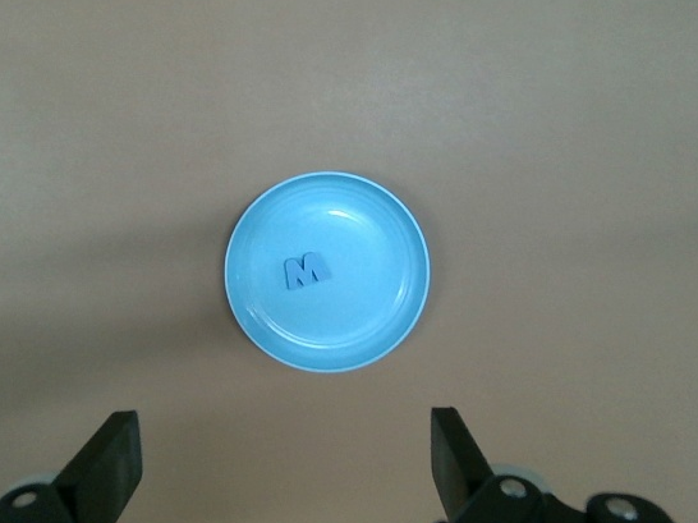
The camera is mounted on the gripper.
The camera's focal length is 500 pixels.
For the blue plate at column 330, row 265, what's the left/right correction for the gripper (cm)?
2.4 centimetres right.
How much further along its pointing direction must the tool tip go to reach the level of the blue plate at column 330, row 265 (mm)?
331 millimetres.
